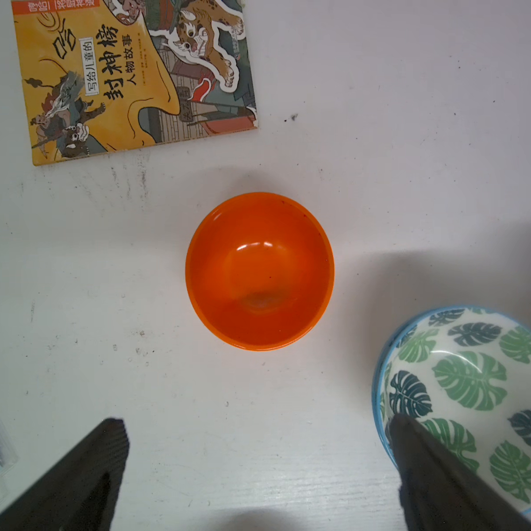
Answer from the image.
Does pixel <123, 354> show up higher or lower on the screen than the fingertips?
higher
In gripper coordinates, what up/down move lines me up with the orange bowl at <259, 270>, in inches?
1.6 down
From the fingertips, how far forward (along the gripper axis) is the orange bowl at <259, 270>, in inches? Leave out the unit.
6.9
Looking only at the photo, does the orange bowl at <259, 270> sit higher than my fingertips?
yes
